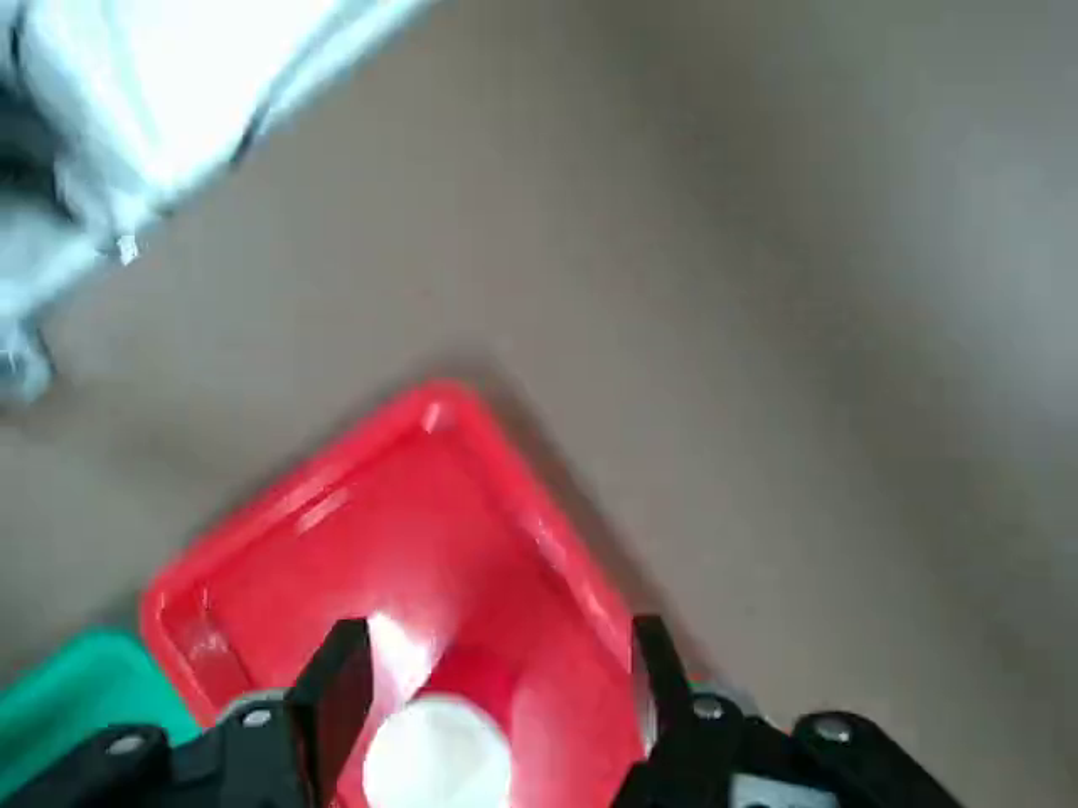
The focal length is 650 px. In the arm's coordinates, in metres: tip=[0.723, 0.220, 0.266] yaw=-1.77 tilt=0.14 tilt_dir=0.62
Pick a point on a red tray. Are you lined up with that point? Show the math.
Red tray: at (421, 529)
Where the gripper would land: (570, 484)
Offset right in the picture ≈ -0.094 m
Offset up in the picture ≈ -0.029 m
Picture right, in the arm's axes = (cos(yaw), sin(yaw)) = (cos(-1.77), sin(-1.77)) = (-0.198, -0.980)
Picture up, in the arm's axes = (-sin(yaw), cos(yaw)) = (0.980, -0.198)
Move = offset right × picture right + offset up × picture up = -0.094 × (-0.198, -0.980) + (-0.029) × (0.980, -0.198) = (-0.010, 0.098) m
New position = tip + move = (0.723, 0.220) + (-0.010, 0.098) = (0.713, 0.318) m
Distance to move = √((-0.010)² + 0.098²) = 0.099 m
Lined up (within 0.02 m)? 0.099 ≥ 0.02, so no
